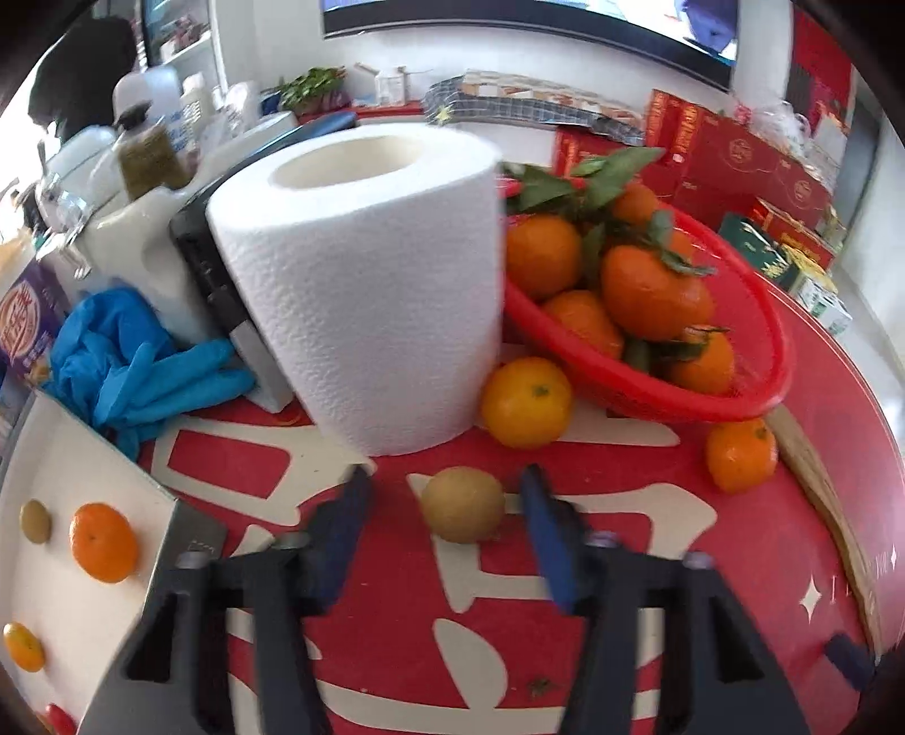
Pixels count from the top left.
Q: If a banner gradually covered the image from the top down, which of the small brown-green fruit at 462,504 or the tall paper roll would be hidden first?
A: the tall paper roll
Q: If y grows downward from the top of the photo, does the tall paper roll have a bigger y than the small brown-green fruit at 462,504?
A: no
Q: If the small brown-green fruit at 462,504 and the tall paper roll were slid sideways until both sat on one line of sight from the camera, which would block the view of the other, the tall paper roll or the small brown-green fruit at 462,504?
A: the tall paper roll
